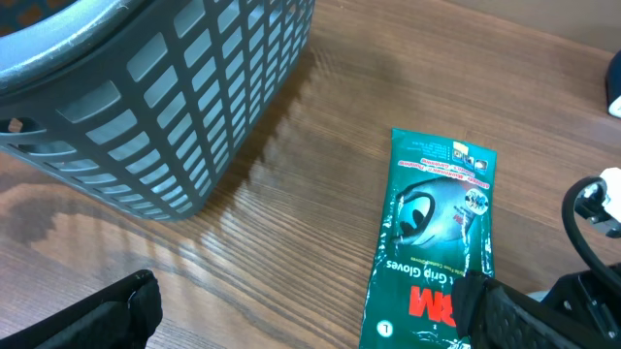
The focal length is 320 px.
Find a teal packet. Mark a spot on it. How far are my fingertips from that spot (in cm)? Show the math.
Where the fingertips would meet: pixel (308, 286), depth ≈ 9.5 cm
Teal packet: pixel (434, 241), depth ≈ 35.4 cm
Ahead = object depth − fingertip depth = 35.4 − 9.5 = 25.9 cm
Right of the fingertips ≈ 13.9 cm
Down from the fingertips ≈ 4.1 cm
Straight-line distance = √(ahead² + right² + down²) = √(25.9² + 13.9² + 4.1²) = 29.7 cm
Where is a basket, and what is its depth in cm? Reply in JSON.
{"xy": [139, 87], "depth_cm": 16.4}
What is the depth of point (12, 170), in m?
0.377
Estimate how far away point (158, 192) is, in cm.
25.5
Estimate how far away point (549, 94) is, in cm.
49.0
